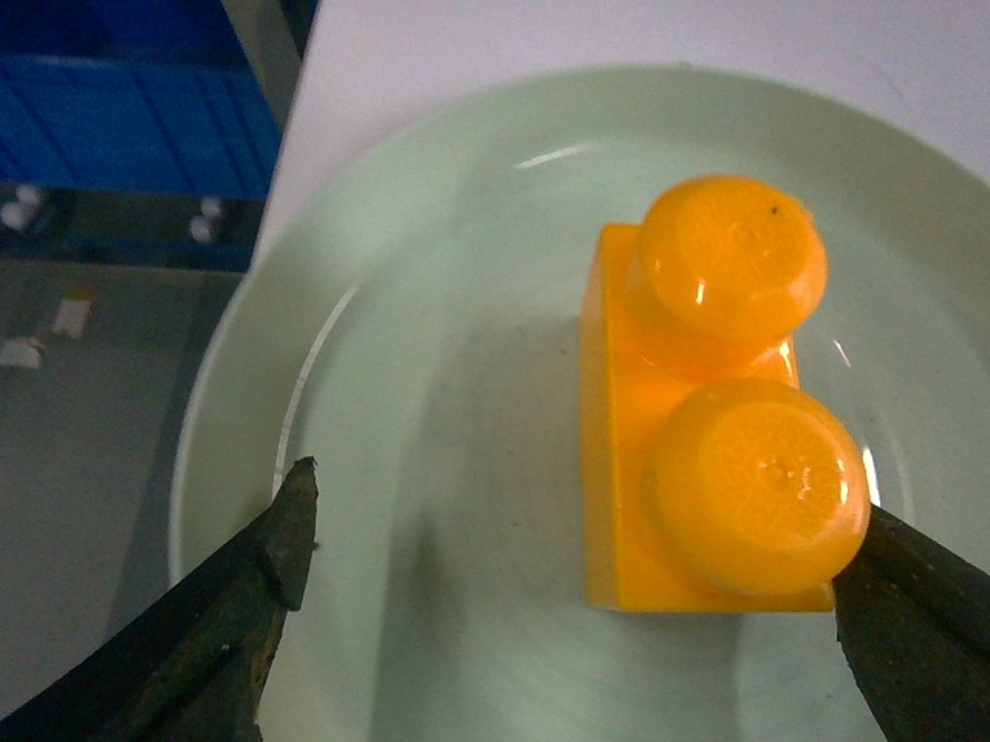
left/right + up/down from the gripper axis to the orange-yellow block 18 millimeters to the right, 21 millimeters up
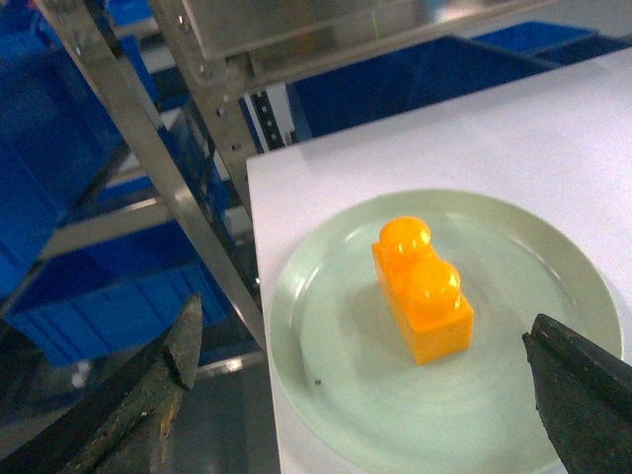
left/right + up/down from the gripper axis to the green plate 57 millimeters to the right, 102 millimeters down
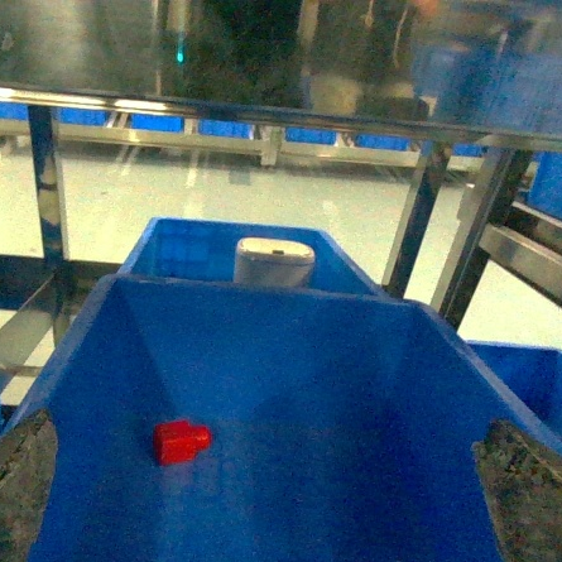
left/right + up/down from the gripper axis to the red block 60 millimeters to the left, 302 millimeters down
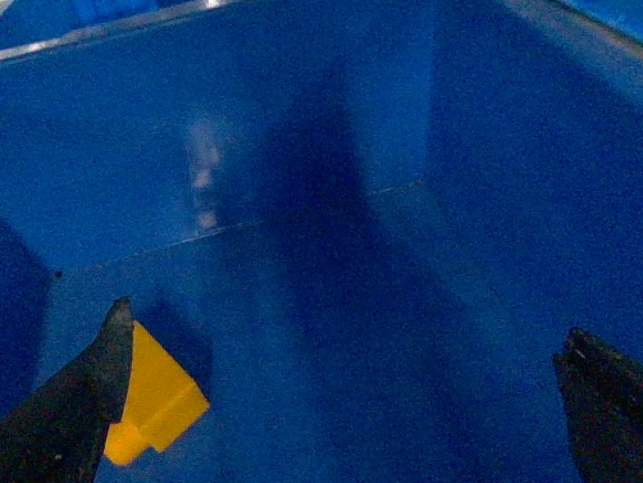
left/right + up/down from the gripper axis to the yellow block 74 millimeters to the left, 141 millimeters down
